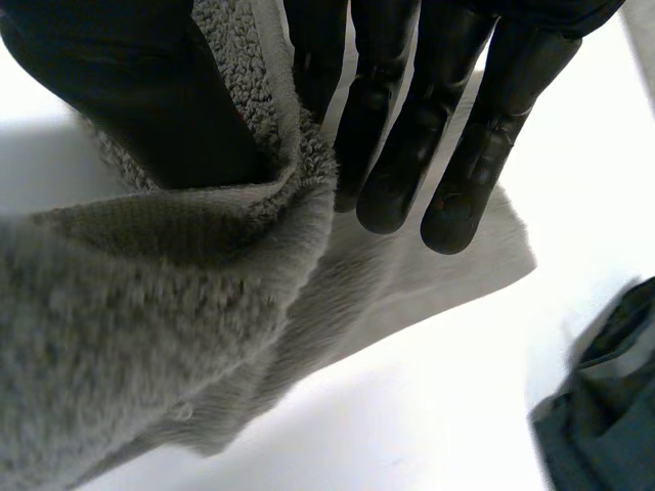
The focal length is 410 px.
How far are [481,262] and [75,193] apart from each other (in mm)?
232

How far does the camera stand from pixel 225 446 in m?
0.165

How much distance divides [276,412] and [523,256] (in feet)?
0.705

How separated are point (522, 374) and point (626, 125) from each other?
0.365m

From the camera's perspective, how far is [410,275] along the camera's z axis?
23.0cm

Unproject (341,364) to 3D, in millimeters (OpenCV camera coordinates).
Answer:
(9, 60, 198)

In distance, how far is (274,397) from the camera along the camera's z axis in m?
0.175

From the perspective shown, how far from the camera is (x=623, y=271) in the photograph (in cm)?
38.1

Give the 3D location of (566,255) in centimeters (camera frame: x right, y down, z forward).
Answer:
(19.9, 1.1, 32.8)

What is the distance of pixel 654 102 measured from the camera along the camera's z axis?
0.528 metres

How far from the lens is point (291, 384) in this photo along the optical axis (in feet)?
0.591

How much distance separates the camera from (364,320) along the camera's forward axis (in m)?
0.208

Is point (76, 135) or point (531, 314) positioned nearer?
point (76, 135)

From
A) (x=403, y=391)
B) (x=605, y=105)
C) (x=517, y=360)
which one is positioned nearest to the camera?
(x=403, y=391)

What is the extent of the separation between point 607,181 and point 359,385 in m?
0.357

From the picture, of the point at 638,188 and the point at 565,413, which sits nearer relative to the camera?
the point at 565,413

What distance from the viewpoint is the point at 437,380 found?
0.230 metres

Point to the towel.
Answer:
(155, 308)
